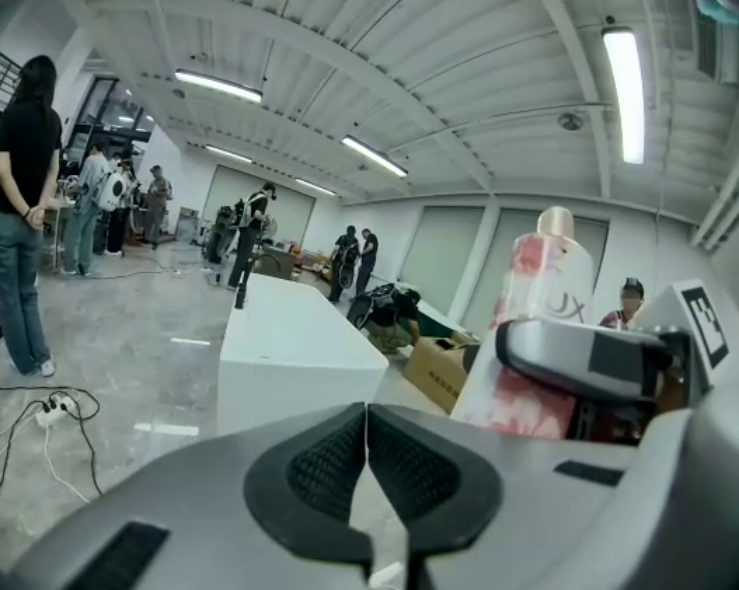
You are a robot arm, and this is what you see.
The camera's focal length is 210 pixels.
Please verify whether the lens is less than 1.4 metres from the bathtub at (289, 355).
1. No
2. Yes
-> 2
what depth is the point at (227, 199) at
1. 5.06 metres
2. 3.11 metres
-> 1
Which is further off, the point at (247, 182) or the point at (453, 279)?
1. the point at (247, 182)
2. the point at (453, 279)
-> 1
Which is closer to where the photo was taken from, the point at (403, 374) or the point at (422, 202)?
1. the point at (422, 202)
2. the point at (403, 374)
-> 2
